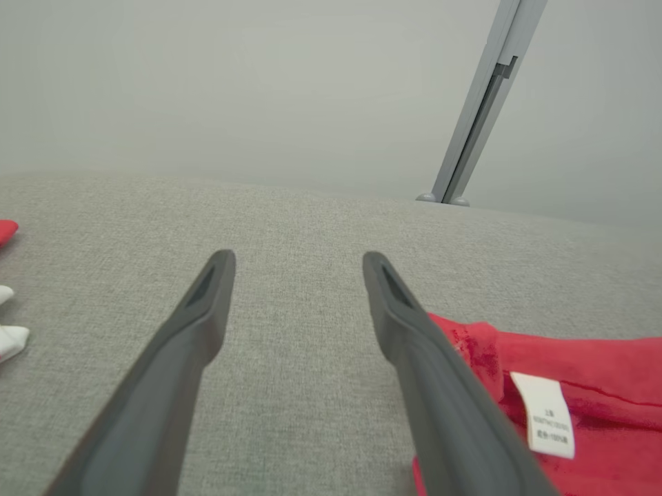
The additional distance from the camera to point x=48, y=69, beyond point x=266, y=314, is 32.9cm.
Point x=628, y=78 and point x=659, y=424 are 63.6cm apart.
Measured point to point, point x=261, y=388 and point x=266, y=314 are 4.8cm apart.
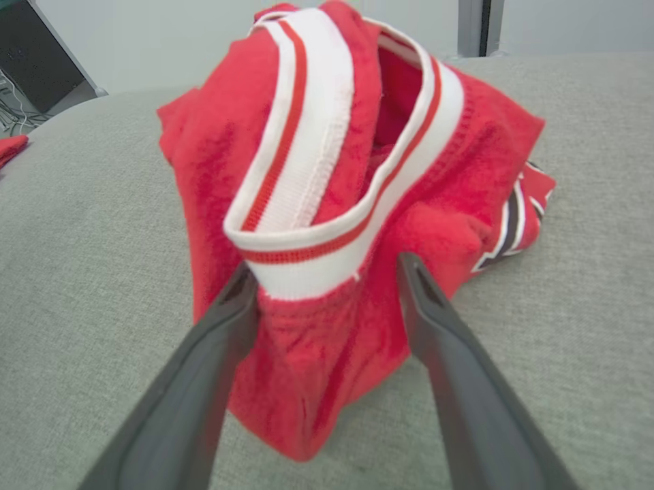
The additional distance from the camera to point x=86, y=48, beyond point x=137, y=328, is 67.0cm.
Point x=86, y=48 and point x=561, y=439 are 117.1cm apart.
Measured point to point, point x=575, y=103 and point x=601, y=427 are 19.9cm apart.
